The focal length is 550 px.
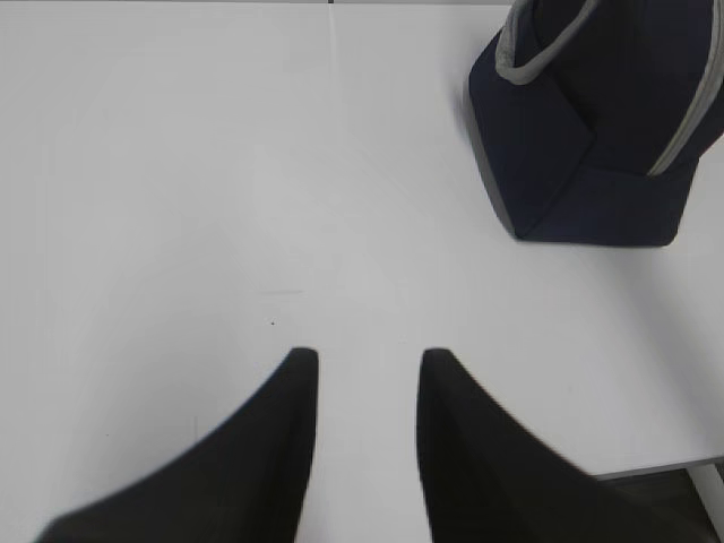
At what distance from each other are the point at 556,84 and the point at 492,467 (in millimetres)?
421

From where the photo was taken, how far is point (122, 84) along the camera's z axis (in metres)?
0.58

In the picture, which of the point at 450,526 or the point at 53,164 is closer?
the point at 450,526

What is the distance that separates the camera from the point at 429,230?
494 millimetres

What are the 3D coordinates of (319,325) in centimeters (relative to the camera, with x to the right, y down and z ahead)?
(-3.3, 5.6, 42.8)

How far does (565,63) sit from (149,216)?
14.11 inches

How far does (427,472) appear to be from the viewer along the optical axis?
109 millimetres

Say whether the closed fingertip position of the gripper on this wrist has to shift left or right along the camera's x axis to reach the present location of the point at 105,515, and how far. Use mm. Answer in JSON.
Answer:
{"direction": "left", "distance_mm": 29}

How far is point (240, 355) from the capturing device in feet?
1.34

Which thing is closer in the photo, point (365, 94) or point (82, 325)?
point (82, 325)

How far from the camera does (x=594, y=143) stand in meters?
0.41

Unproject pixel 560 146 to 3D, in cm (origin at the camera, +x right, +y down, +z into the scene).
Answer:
(15.6, -8.3, 43.9)

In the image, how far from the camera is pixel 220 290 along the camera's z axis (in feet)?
1.44

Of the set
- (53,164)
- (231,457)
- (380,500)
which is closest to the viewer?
(231,457)

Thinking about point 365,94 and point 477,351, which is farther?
point 365,94

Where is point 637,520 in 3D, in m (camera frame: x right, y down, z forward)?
(0.030, 0.029, 0.061)

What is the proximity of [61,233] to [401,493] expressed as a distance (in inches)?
13.26

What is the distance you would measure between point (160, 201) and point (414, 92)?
297 millimetres

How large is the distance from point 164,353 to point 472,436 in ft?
1.19

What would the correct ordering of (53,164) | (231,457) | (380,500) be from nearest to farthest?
(231,457) → (380,500) → (53,164)

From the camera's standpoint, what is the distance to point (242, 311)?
1.411 feet

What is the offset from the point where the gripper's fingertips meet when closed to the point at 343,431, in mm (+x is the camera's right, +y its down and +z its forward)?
(-15, 90, 258)

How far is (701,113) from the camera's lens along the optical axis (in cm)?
37.9

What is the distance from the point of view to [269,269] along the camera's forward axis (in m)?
0.46

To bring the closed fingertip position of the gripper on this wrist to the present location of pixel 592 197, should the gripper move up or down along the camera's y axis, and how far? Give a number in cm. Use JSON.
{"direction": "up", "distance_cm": 7.6}

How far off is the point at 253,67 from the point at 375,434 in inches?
16.87

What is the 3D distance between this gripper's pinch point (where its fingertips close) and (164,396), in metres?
0.31
